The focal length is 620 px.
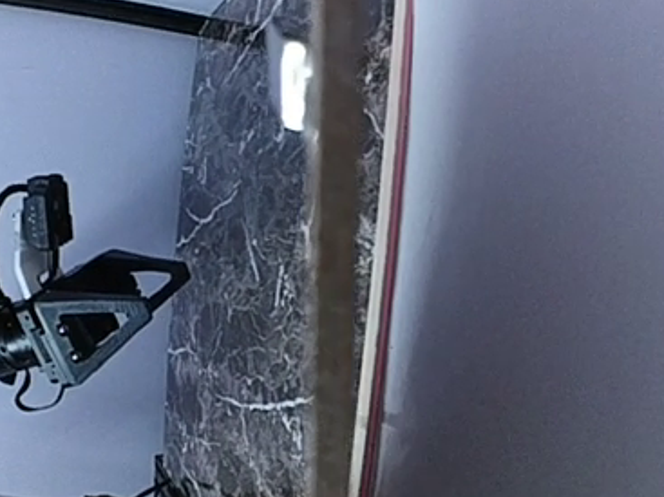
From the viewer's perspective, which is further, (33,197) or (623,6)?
(33,197)

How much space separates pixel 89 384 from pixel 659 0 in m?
0.913

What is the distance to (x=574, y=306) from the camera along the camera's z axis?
0.849 ft

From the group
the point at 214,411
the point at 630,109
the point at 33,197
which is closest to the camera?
the point at 630,109

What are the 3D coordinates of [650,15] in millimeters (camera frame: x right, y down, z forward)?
(135, -98, 226)

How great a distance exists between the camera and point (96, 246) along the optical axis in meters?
0.900

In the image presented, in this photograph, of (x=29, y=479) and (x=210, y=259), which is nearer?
(x=210, y=259)

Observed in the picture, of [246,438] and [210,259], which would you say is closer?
[246,438]

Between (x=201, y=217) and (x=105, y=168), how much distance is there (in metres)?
0.227

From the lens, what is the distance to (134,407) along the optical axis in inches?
36.92

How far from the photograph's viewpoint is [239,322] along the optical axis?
25.25 inches

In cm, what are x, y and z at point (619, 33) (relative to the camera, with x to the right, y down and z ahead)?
(12.7, -9.4, 24.1)

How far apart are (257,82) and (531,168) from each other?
16.98 inches

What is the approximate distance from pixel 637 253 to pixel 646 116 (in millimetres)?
57

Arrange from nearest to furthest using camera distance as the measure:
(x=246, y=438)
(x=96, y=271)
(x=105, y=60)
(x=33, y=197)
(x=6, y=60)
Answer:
(x=33, y=197), (x=96, y=271), (x=246, y=438), (x=6, y=60), (x=105, y=60)

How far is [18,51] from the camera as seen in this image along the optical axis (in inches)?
33.85

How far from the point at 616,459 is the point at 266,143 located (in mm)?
465

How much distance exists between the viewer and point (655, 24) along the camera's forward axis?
224 mm

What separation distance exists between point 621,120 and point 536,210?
2.46 inches

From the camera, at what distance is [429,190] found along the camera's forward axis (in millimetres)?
362

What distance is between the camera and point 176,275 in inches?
18.81

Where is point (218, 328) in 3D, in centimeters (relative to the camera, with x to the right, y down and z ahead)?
(-13.1, 9.2, 70.3)

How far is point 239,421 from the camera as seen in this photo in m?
0.621
